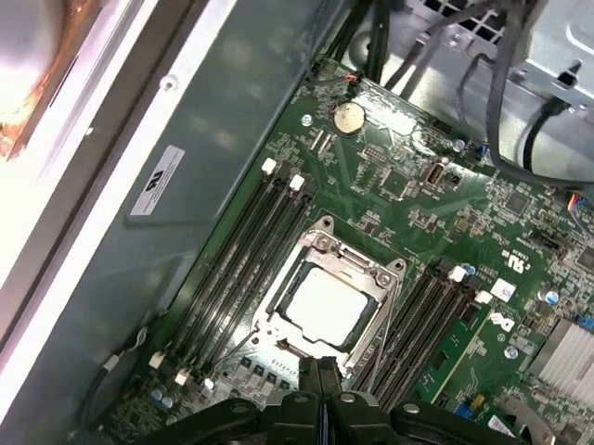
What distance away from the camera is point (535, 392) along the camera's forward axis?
23.9 cm

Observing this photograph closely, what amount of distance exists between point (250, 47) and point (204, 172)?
62 mm

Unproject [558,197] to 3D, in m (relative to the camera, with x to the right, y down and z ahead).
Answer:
(0.171, -0.018, 0.237)

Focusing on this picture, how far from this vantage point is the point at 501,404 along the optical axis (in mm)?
218

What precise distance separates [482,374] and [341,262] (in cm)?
12.0

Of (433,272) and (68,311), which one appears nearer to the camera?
(68,311)

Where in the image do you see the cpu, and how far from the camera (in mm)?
[322, 309], 240 mm

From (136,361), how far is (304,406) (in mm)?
196

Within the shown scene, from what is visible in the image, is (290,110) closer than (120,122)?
No

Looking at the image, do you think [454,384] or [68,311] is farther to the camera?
[454,384]

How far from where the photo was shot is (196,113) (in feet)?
0.455

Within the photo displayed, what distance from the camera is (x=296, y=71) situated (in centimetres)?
23.1

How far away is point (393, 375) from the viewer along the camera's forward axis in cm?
24.3

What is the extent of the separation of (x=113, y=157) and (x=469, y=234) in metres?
0.217

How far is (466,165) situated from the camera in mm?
240

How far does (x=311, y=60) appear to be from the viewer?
24.0cm

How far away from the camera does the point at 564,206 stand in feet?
0.776

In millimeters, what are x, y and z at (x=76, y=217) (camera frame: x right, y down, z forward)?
(-61, -2, 102)
